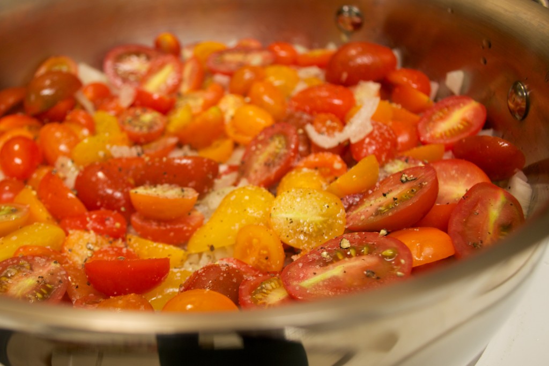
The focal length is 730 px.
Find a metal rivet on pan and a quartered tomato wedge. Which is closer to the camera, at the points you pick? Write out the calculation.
Metal rivet on pan: pixel (518, 100), depth: about 26.6 cm
Quartered tomato wedge: pixel (347, 266), depth: about 21.0 cm
Compare the depths: 21.0 < 26.6
Closer to the camera: quartered tomato wedge
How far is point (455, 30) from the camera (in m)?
0.298
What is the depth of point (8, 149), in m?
0.284
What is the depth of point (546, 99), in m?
0.251
